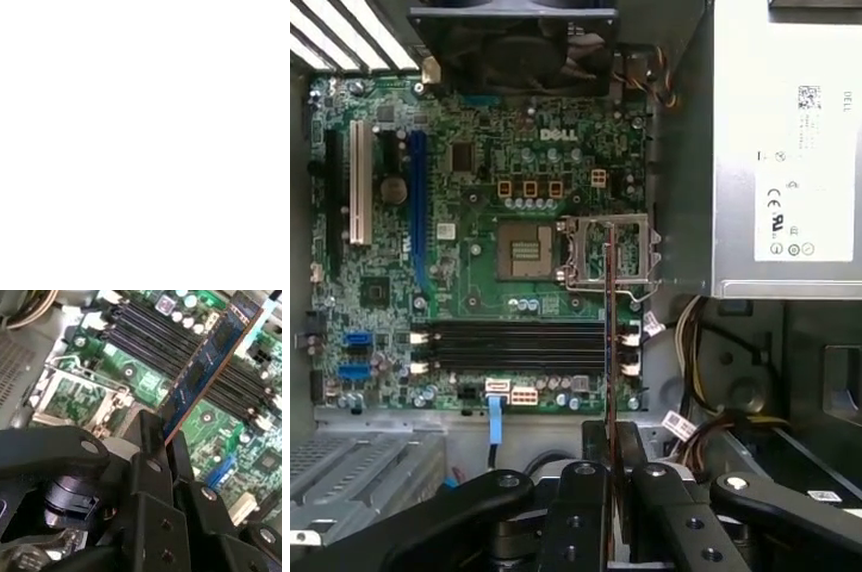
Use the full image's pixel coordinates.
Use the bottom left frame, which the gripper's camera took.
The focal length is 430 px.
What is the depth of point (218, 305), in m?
0.309
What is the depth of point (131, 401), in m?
0.345
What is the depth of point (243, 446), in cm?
36.9
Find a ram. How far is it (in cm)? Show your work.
Position in the image: (213, 349)
Edge pixels: (164, 421), (251, 300)
Size in the image = sqrt((251 - 164)^2 + (421 - 300)^2) = 149 px
Physical size ≈ 5.0 cm
Distance = focal length * physical size / size in the image = 430 * 5.0 / 149 = 14.4 cm
